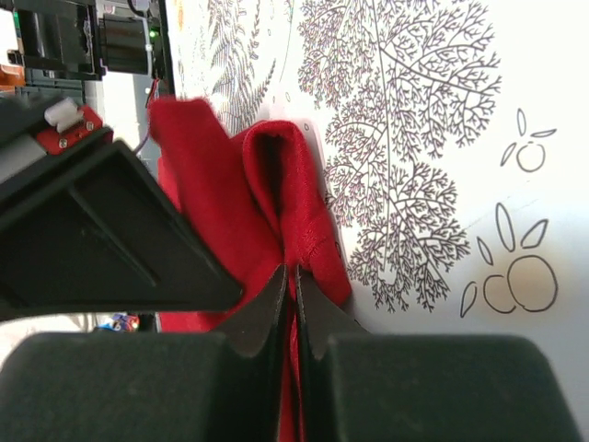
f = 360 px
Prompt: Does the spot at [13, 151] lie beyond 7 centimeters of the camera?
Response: Yes.

